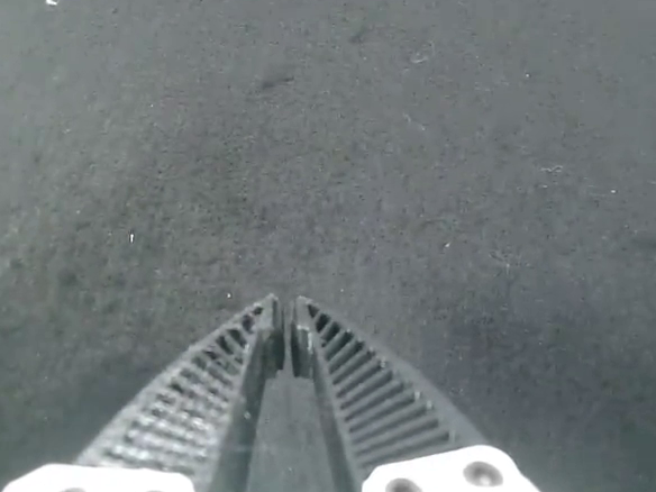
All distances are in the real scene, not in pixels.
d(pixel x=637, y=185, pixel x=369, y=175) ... 4.3 in
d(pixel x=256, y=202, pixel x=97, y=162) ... 3.7 in
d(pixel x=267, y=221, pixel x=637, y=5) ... 8.1 in
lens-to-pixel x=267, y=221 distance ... 9.1 in
